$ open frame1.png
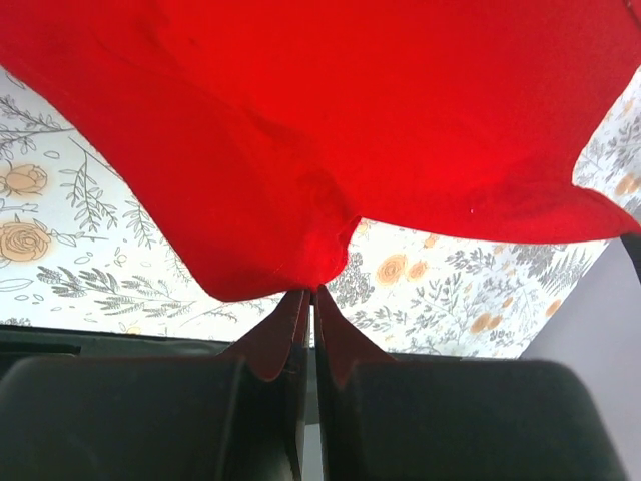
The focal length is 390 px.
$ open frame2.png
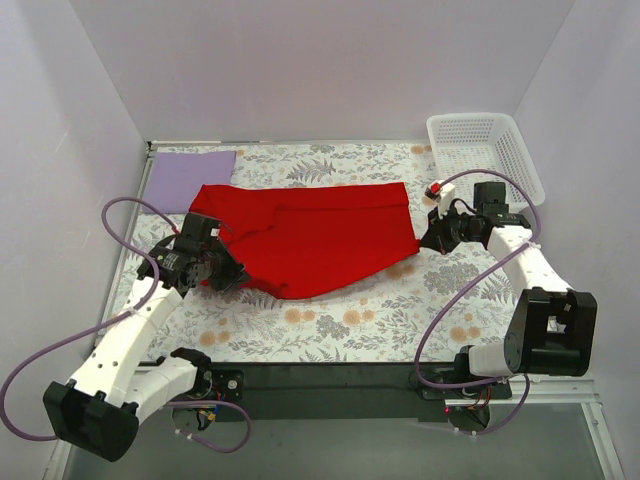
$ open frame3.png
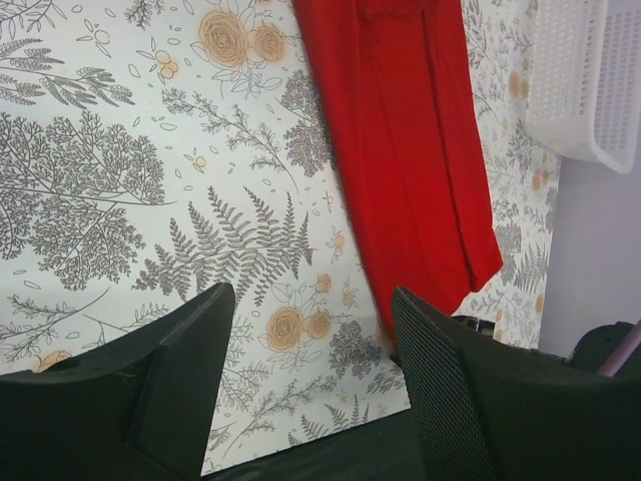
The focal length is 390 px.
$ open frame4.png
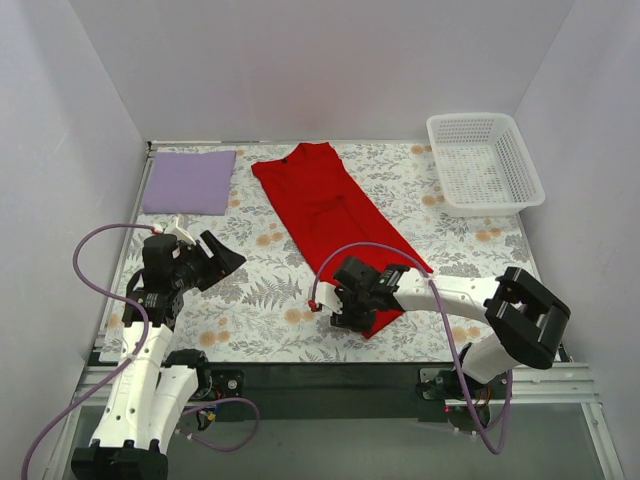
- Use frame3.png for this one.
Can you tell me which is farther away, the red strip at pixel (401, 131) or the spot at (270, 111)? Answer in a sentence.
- Between the red strip at pixel (401, 131) and the spot at (270, 111), the object deeper in the scene is the red strip at pixel (401, 131).
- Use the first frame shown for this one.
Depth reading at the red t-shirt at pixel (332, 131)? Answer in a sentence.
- The picture puts the red t-shirt at pixel (332, 131) at a depth of 30 cm.
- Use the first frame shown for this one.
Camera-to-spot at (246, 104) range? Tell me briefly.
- The spot at (246, 104) is at a depth of 26 cm.
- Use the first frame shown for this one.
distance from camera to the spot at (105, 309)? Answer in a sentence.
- From where the picture was taken, the spot at (105, 309) is about 28 cm away.
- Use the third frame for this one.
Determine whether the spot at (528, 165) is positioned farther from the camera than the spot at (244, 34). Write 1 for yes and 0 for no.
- 1
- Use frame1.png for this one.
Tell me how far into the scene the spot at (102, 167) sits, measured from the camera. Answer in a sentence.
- The camera is separated from the spot at (102, 167) by 23 cm.
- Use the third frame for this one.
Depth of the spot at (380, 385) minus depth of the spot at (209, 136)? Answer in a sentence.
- The extra depth of the spot at (380, 385) over the spot at (209, 136) is 16 cm.
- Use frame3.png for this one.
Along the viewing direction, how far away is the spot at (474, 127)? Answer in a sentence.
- From the look of it, the spot at (474, 127) is 52 cm from the camera.
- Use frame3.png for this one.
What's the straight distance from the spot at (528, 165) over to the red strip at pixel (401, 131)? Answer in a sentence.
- The 3D distance between the spot at (528, 165) and the red strip at pixel (401, 131) comes to 36 cm.
